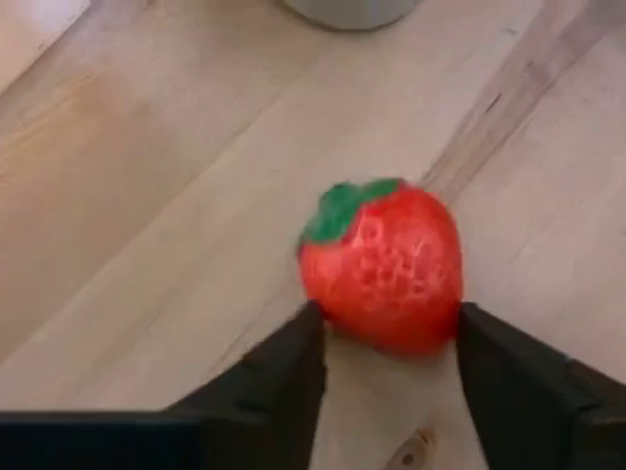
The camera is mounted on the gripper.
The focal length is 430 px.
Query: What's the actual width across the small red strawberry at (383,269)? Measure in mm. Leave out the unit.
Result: 38
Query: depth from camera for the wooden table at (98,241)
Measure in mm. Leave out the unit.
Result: 110
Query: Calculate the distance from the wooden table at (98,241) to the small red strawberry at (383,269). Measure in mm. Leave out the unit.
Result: 74
